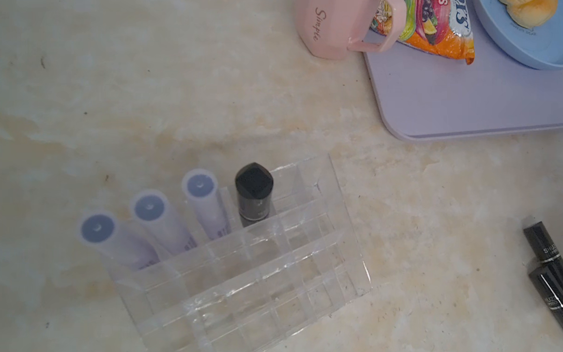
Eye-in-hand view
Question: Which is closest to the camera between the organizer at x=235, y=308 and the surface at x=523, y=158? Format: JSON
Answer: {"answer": "organizer at x=235, y=308"}

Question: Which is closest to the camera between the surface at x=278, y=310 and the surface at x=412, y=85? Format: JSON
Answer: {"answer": "surface at x=278, y=310"}

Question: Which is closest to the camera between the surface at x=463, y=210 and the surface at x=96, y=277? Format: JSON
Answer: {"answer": "surface at x=96, y=277"}

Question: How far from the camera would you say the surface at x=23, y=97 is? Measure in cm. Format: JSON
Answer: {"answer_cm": 29.4}

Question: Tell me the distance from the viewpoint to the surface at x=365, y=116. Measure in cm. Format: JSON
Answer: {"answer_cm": 31.9}

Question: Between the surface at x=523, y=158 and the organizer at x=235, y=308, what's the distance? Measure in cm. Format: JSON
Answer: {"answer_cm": 35.0}

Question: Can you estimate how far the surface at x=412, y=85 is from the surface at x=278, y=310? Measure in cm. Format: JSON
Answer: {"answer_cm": 25.9}

